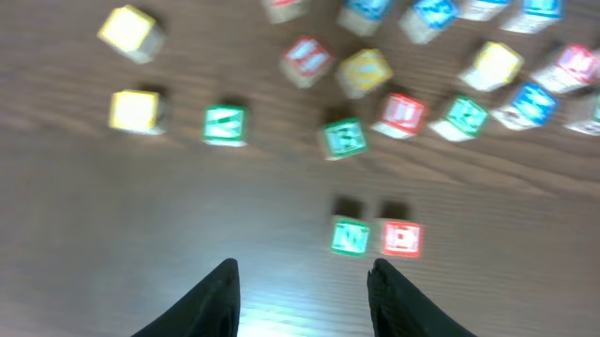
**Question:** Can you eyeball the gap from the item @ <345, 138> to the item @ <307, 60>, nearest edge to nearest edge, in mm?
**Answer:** About 42 mm.

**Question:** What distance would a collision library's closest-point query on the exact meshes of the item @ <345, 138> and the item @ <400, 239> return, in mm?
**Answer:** About 62 mm.

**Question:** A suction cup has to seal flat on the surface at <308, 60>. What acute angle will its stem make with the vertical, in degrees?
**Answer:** About 1 deg.

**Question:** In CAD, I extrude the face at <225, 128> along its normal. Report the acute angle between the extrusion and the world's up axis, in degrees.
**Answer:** About 1 deg.

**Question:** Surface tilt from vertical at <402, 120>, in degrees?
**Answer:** About 88 deg.

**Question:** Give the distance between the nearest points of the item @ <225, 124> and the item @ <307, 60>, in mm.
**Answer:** About 53 mm.

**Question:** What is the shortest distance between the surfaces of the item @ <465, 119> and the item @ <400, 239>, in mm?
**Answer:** About 89 mm.

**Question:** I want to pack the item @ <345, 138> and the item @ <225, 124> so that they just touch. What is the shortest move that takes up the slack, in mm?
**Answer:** About 65 mm.

